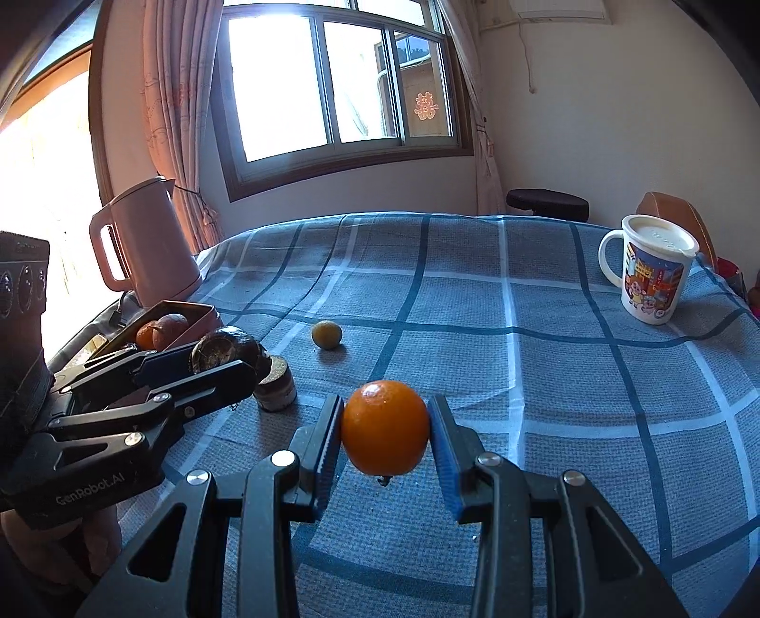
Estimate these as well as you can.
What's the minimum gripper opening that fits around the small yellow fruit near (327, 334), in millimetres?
About 29 mm
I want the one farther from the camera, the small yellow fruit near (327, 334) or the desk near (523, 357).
The small yellow fruit
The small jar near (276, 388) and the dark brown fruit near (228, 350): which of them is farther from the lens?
The small jar
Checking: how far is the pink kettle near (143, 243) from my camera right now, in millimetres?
About 357 mm
